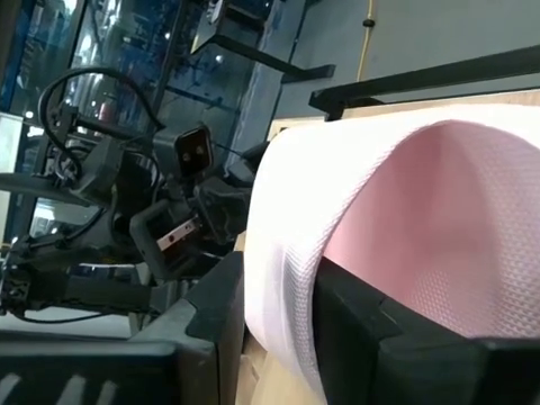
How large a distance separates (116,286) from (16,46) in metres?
3.33

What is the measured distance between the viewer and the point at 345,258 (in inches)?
6.00

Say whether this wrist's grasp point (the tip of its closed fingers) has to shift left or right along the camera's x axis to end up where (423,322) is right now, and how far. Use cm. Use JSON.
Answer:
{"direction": "right", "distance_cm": 2.6}

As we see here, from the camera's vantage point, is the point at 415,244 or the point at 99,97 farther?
the point at 99,97

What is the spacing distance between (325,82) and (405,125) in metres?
2.49

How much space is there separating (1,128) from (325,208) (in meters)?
3.71

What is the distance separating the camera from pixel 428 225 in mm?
147

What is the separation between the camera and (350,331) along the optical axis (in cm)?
7.1

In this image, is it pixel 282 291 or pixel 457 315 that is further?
pixel 457 315

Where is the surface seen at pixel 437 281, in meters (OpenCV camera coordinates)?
(0.064, 0.031, 0.146)

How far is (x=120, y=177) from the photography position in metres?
0.38

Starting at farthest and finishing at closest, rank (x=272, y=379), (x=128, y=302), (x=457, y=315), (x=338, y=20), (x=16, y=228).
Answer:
(x=16, y=228) > (x=338, y=20) > (x=128, y=302) > (x=272, y=379) > (x=457, y=315)

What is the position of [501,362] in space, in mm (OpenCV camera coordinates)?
(22, 16, 37)

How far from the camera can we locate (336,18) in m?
2.52

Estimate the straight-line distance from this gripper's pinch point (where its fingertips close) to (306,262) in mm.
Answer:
21

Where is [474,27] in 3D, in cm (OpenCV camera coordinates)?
(79.3, -68.3, 148.3)

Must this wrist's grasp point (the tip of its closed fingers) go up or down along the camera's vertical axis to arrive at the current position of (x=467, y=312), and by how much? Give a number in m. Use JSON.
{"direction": "down", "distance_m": 0.021}

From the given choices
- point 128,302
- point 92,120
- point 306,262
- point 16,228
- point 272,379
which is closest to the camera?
point 306,262

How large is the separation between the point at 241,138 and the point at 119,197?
10.678ft

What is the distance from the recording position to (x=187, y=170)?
0.33 meters

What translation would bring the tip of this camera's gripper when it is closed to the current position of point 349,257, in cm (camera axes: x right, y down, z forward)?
(3.1, 0.4, 4.3)

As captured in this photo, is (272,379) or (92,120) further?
(92,120)

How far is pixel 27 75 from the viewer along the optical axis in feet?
9.75

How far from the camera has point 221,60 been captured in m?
3.54

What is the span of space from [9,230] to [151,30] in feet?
7.38

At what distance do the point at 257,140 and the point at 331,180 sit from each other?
3193mm

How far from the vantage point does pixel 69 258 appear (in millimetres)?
468
